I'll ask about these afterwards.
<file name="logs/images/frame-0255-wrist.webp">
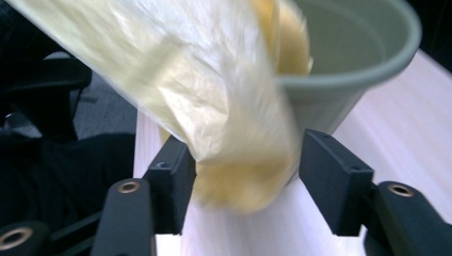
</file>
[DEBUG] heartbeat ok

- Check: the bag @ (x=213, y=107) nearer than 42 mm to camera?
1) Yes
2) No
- 2
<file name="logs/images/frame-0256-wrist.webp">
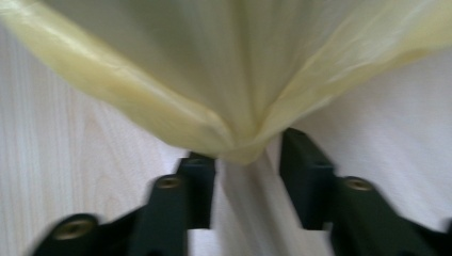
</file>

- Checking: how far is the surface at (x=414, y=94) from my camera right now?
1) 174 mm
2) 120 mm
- 2
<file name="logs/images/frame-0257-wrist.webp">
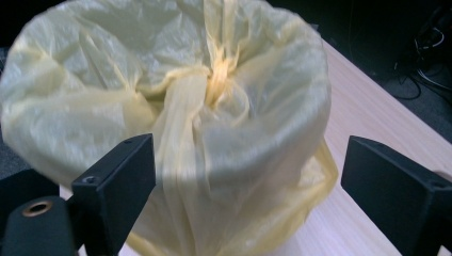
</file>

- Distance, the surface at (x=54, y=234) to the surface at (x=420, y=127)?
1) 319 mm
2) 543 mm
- 2
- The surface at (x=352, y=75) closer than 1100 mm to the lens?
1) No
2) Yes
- 2
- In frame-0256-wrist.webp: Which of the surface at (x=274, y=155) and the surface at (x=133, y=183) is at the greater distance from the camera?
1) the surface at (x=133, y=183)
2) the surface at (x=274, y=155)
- 1
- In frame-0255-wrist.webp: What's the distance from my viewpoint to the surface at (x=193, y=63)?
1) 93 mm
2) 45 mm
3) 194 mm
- 1
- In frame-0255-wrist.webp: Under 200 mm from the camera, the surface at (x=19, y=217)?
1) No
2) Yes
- 1
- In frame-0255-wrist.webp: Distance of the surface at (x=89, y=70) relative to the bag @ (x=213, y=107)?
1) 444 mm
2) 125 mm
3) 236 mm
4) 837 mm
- 1
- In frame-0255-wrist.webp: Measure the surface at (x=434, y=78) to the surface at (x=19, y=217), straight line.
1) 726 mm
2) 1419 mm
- 1
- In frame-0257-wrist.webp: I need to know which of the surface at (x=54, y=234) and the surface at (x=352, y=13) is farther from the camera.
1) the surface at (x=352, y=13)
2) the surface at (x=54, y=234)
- 1
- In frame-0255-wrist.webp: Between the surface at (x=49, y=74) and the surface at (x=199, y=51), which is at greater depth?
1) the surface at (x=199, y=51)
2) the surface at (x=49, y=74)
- 2
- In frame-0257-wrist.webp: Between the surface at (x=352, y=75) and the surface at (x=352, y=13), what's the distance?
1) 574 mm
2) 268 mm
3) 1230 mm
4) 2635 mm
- 3
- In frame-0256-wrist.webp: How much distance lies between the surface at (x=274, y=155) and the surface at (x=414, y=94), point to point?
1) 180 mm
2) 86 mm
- 2
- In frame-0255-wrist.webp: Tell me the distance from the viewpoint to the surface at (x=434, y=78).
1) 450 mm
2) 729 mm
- 1
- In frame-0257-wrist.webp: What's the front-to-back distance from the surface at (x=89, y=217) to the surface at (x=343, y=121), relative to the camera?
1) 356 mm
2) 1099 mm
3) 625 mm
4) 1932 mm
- 1
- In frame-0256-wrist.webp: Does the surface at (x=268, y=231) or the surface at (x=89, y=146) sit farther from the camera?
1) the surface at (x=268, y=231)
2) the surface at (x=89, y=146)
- 2
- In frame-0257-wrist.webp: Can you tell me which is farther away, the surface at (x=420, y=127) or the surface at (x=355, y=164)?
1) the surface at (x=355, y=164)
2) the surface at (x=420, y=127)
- 2
